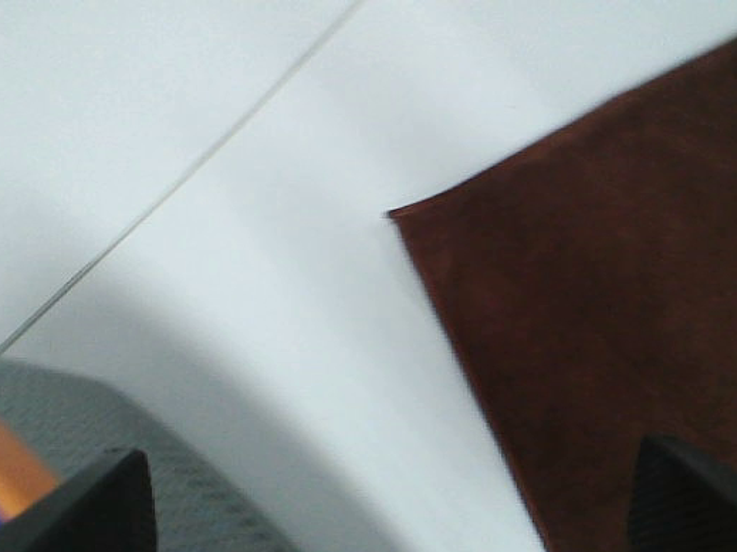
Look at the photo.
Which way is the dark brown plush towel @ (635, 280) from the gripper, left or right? From the hand's current position, the dark brown plush towel @ (635, 280) is to the right.
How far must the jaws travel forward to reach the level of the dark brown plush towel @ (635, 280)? The fingertips would draw level with the dark brown plush towel @ (635, 280) after a forward move of 25.3 centimetres.
